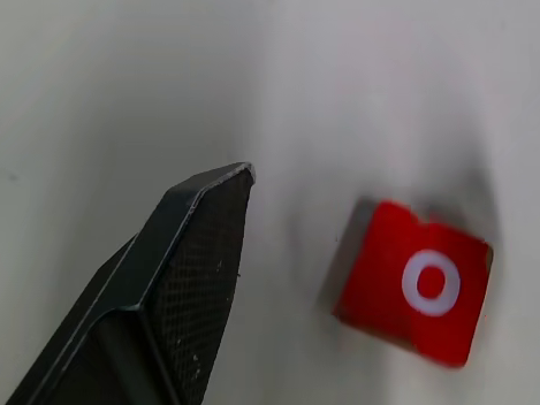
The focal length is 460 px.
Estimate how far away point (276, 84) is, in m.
0.14
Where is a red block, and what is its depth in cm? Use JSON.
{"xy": [415, 288], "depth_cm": 10.9}
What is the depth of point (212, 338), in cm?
7.6
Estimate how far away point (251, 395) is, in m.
0.10
